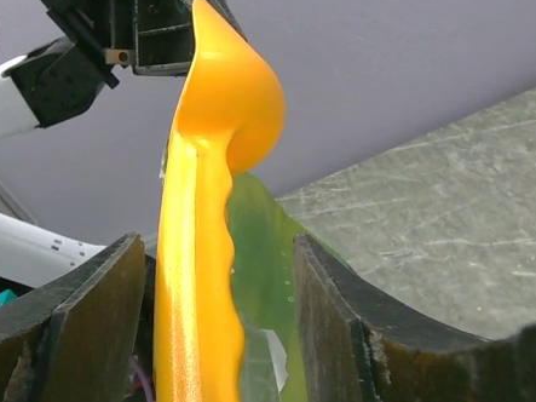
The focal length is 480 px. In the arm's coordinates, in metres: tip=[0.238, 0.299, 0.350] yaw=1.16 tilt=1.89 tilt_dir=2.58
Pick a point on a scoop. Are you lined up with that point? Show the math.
Scoop: pixel (229, 118)
Where the gripper would land if it went straight down: (217, 244)
Error right in the picture ≈ 0.014 m
Error up in the picture ≈ 0.043 m
Picture right, in the arm's axes = (cos(yaw), sin(yaw)) = (cos(1.16), sin(1.16)) = (0.399, 0.917)
Picture up, in the arm's axes = (-sin(yaw), cos(yaw)) = (-0.917, 0.399)
Move = error right × picture right + error up × picture up = 0.014 × (0.399, 0.917) + 0.043 × (-0.917, 0.399) = (-0.034, 0.030) m
Goal = tip + move = (0.238, 0.299) + (-0.034, 0.030) = (0.204, 0.329) m
Length of the move = √((-0.034)² + 0.030²) = 0.045 m
Lined up (within 0.02 m)? 0.045 ≥ 0.02, so no
